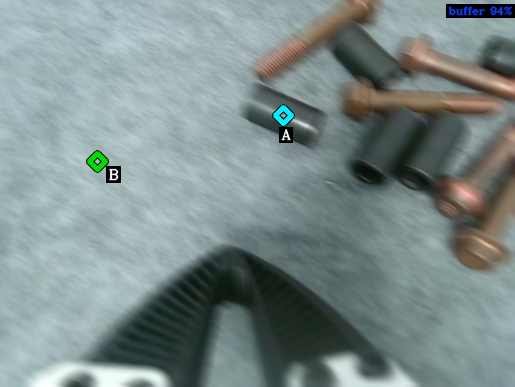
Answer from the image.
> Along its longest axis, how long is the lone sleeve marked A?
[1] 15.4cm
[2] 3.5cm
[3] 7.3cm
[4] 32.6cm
2
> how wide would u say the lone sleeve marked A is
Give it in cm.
1.7cm
